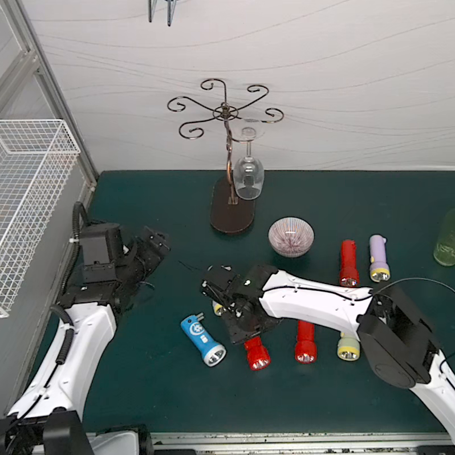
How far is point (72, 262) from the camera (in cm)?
64.6
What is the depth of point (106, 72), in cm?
100.7
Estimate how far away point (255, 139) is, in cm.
84.0
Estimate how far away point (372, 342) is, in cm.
53.3
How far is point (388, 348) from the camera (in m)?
0.541
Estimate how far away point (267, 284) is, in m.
0.673
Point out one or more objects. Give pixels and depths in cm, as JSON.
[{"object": "blue flashlight", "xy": [211, 353], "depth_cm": 85.4}, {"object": "clear wine glass", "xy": [247, 171], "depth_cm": 90.8}, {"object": "dark metal cup stand", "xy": [230, 115], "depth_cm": 92.1}]
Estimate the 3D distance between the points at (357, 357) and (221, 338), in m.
0.291
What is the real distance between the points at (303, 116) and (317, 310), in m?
0.661
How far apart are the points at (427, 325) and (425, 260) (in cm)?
48.6
